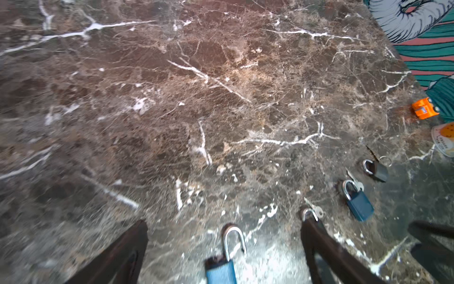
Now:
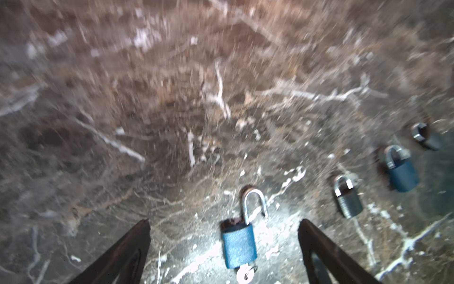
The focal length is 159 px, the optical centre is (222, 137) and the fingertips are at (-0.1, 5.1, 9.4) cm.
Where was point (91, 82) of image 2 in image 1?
[95, 142]
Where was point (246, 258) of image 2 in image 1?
out of view
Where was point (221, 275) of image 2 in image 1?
out of view
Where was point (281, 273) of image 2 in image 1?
out of view
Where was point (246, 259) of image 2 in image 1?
out of view
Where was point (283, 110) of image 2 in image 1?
[256, 155]
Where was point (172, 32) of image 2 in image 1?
[164, 97]
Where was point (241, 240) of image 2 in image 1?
[223, 277]
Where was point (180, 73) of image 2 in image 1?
[170, 129]
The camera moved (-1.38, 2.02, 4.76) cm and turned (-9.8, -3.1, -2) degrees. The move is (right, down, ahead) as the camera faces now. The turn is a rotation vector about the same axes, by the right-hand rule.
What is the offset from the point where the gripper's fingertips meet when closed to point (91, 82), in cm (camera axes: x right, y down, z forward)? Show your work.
In image 1: (95, 142)
Lens distortion: small, but non-square pixels can throw off triangulation
Depth by eye ≈ 18.5 cm
Right of the camera ≈ -15.2 cm
Down from the camera ≈ -5.9 cm
Offset = (right, down, depth) - fingertips = (-15.2, -5.9, 18.5) - (-0.1, 5.1, 9.4) = (-15.1, -11.0, 9.1) cm
If I closed now, would that point be between the fingertips? no
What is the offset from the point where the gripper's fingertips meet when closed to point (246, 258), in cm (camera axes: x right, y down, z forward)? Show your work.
In image 1: out of view, so can't triangulate
Depth by eye ≈ 17.5 cm
Right of the camera ≈ 2.7 cm
Down from the camera ≈ 12.5 cm
Offset = (right, down, depth) - fingertips = (2.7, 12.5, 17.5) - (-0.1, 5.1, 9.4) = (2.8, 7.4, 8.1) cm
If I closed now, would that point be between the fingertips? no
